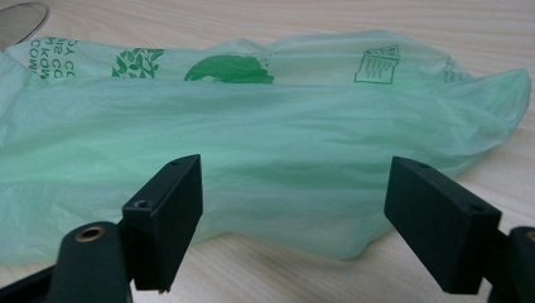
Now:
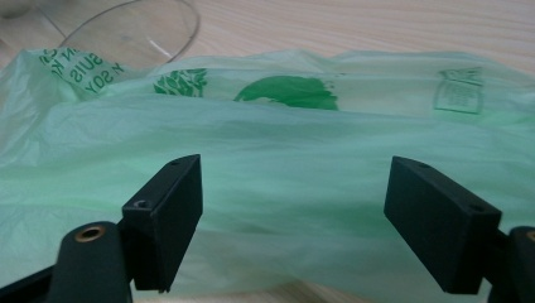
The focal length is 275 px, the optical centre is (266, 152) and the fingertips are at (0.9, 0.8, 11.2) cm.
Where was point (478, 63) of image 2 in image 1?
[398, 41]
